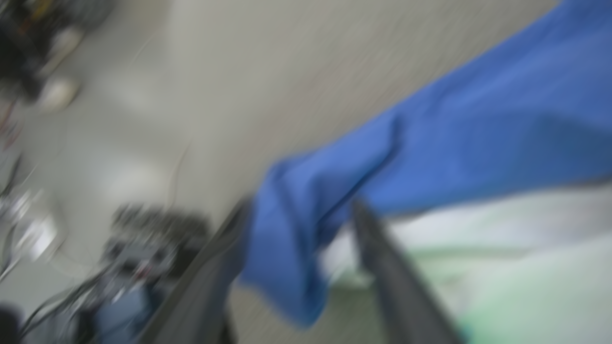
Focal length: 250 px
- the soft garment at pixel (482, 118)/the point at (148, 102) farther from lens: point at (148, 102)
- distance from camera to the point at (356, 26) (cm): 19.2
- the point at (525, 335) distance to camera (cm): 10.3
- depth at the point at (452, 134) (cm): 13.0
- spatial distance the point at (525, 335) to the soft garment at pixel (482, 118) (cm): 10.0
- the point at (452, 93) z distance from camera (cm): 14.4
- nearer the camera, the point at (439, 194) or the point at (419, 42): point at (439, 194)
